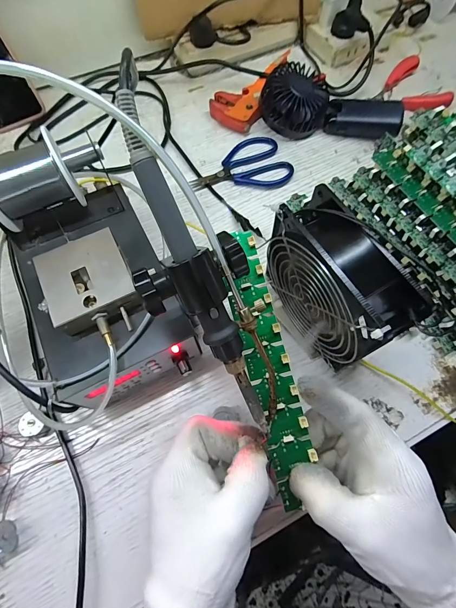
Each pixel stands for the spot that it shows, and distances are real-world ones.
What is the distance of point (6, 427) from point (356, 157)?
0.488m

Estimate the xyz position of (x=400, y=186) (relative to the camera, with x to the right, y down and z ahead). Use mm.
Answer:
(174, -119, 318)

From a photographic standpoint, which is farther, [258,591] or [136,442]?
[258,591]

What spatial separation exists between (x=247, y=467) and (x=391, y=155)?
333 millimetres

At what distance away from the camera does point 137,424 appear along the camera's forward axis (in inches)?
11.37

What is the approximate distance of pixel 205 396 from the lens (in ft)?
0.969

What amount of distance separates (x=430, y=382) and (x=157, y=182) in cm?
29.8

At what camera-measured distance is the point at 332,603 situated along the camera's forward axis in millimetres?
343

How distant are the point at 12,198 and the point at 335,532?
0.324 metres

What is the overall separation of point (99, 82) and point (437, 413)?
603 mm

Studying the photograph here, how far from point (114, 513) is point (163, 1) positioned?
1.982ft

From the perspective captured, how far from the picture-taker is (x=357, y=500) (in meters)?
0.189

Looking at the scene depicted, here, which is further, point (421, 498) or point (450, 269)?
point (450, 269)

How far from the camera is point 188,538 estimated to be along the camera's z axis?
7.08 inches

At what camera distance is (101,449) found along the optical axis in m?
0.280

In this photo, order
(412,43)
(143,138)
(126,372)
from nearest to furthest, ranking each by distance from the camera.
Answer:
(143,138) < (126,372) < (412,43)

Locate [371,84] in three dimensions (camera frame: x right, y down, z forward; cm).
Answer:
(20.5, -31.3, 44.9)

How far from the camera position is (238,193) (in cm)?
38.8

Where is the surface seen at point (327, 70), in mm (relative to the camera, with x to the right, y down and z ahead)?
(151, -354, 475)

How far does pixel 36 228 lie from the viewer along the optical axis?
0.286 m

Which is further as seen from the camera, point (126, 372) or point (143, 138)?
point (126, 372)

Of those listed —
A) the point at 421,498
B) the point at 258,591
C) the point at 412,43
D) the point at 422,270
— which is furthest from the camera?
the point at 412,43

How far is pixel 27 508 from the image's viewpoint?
0.263 meters
